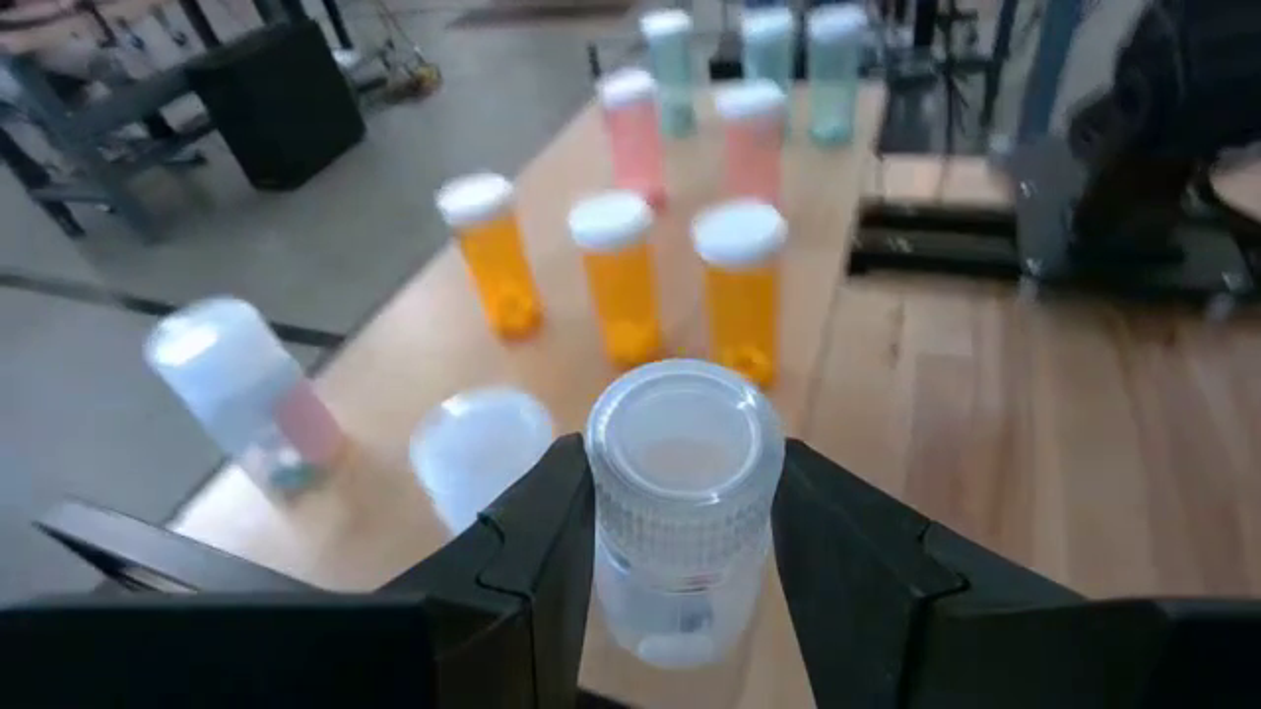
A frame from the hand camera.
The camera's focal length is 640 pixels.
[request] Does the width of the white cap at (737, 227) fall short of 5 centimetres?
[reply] yep
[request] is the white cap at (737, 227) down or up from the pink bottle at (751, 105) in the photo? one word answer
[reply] down
